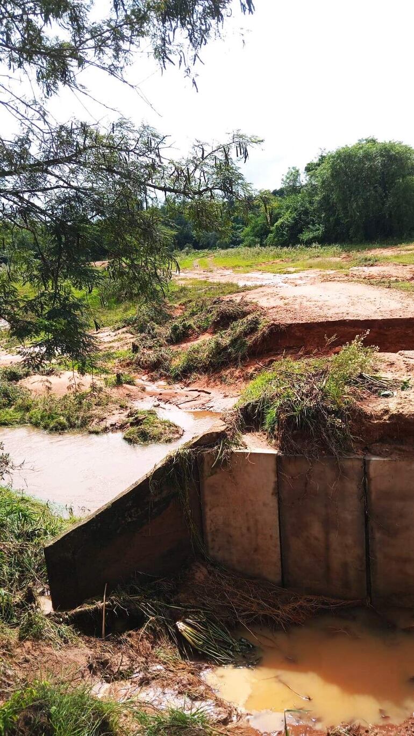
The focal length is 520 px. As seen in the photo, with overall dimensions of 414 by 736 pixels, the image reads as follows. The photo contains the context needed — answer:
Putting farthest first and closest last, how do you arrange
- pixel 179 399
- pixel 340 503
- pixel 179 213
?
pixel 179 399 → pixel 179 213 → pixel 340 503

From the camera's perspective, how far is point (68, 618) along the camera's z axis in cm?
527

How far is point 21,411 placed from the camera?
43.5 feet

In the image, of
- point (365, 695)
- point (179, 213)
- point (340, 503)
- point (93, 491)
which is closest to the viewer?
point (365, 695)

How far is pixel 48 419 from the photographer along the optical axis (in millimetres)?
12414

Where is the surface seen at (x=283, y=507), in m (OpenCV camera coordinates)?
(0.83, 1.53, 5.66)

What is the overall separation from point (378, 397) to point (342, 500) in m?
1.23

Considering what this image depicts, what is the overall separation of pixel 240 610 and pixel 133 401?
27.5ft

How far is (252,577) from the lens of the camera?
19.4 feet

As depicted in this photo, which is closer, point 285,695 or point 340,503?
point 285,695

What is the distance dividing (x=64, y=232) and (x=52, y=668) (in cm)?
438

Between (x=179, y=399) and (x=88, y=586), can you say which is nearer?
(x=88, y=586)

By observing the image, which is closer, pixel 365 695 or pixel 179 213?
pixel 365 695

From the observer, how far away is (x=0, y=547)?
6.10 metres

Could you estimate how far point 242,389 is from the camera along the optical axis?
40.5 feet

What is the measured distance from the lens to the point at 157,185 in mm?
6129

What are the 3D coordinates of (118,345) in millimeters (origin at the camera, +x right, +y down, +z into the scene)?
(-3087, -798, 18141)

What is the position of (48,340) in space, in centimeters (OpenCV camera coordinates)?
(-181, -31, 593)

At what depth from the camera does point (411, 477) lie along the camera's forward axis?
5.15m

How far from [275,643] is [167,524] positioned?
1645mm

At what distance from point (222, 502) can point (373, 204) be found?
103ft

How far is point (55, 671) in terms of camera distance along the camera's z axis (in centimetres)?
440

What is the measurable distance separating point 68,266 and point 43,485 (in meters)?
4.55
